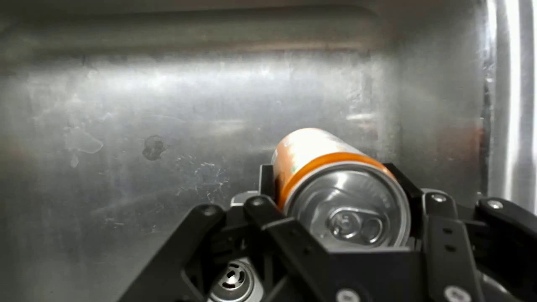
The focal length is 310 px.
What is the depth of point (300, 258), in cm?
8.6
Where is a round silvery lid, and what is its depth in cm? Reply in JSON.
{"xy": [349, 202], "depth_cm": 13.8}
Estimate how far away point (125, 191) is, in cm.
24.9
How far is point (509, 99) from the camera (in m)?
0.179
